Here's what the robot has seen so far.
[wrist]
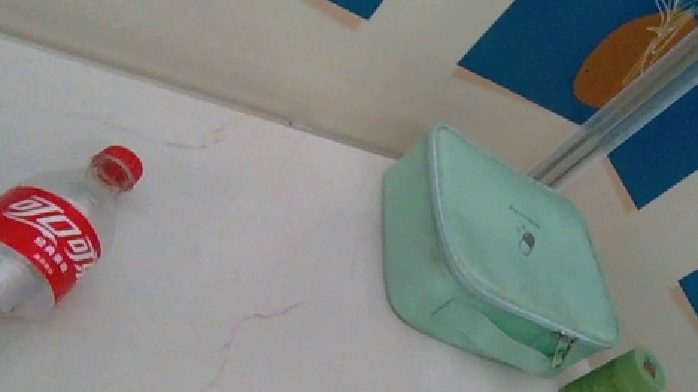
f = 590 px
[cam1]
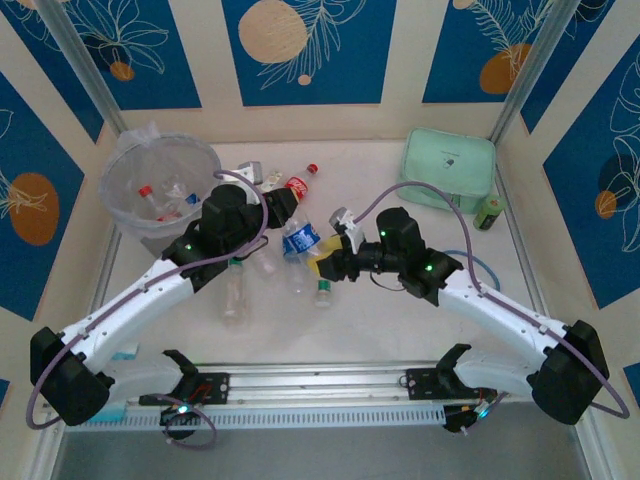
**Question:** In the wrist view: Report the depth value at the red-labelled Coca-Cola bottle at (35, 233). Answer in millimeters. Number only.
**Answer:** 317

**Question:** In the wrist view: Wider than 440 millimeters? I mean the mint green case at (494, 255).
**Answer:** No.

